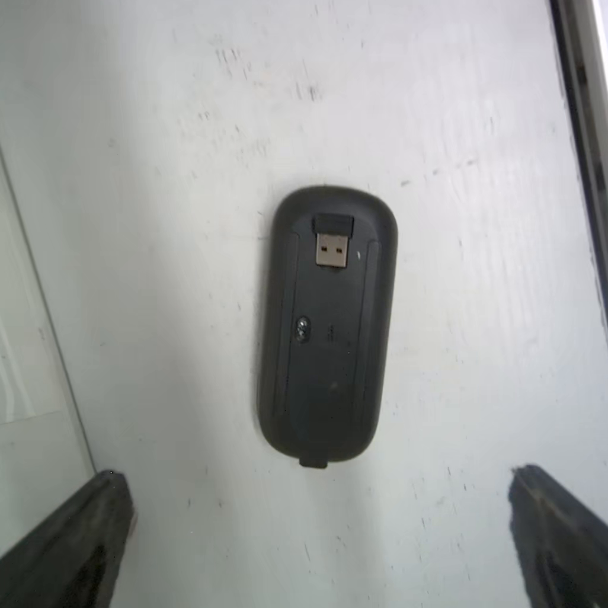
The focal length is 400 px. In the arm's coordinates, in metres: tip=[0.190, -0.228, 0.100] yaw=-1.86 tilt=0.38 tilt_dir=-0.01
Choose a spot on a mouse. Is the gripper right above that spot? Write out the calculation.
Mouse: pixel (325, 327)
Going straight down, the gripper lands at: (339, 372)
Gap right in the image ≈ -0.006 m
Gap up in the image ≈ 0.017 m
Image right, in the arm's axes = (cos(yaw), sin(yaw)) = (cos(-1.86), sin(-1.86)) = (-0.285, -0.958)
Image up, in the arm's axes = (-sin(yaw), cos(yaw)) = (0.958, -0.285)
Move = gap right * image right + gap up * image up = -0.006 * (-0.285, -0.958) + 0.017 * (0.958, -0.285) = (0.018, 0.001) m
Target = tip + move = (0.190, -0.228) + (0.018, 0.001) = (0.208, -0.227) m
Length of the move = sqrt(0.018^2 + 0.001^2) = 0.018 m
Lined up (within 0.02 m)? 0.018 < 0.02, so yes
